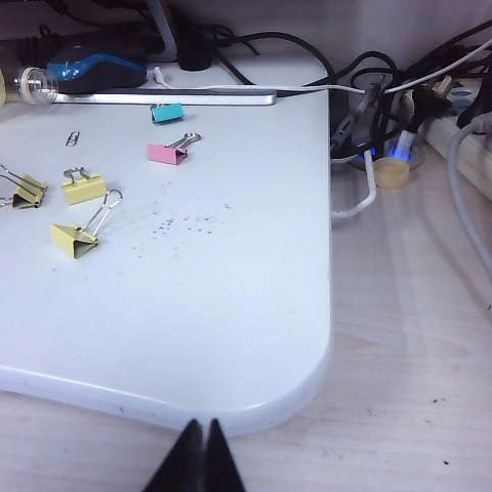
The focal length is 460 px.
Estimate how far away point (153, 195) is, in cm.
31.1
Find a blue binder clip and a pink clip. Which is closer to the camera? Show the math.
Blue binder clip: at (164, 113), depth: about 40.0 cm
Pink clip: at (170, 154), depth: about 34.2 cm
Comparison: 34.2 < 40.0
Closer to the camera: pink clip
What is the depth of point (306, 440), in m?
0.231
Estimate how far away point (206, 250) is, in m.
0.261
